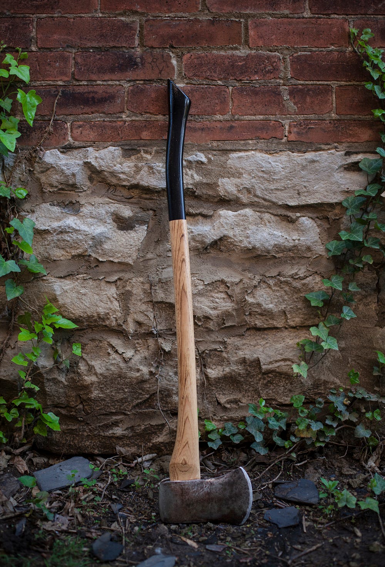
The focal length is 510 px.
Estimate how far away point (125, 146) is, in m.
1.066
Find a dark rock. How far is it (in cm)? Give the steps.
Location: (63, 474)
Opposite edges: (37, 482), (89, 466)
Span in the image = sqrt((89 - 37)^2 + (482 - 466)^2) = 54 px
Actual span: about 11.1 cm
Depth = focal length * actual span / span in the image = 510 * 11.1 / 54 = 104.8 cm
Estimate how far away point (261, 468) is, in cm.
107.3
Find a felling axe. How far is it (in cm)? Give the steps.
Location: (186, 448)
Opposite edges: (169, 80), (203, 519)
Span in the image = sqrt((203 - 169)^2 + (519 - 80)^2) = 440 px
Actual span: about 83.1 cm
Depth = focal length * actual span / span in the image = 510 * 83.1 / 440 = 96.3 cm
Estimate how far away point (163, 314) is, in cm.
109.3
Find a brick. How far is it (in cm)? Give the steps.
Location: (298, 32)
Opposite edges: (248, 32), (347, 32)
Span in the image = 347 - 248 = 99 px
Actual span: about 20.8 cm
Depth = focal length * actual span / span in the image = 510 * 20.8 / 99 = 107.2 cm
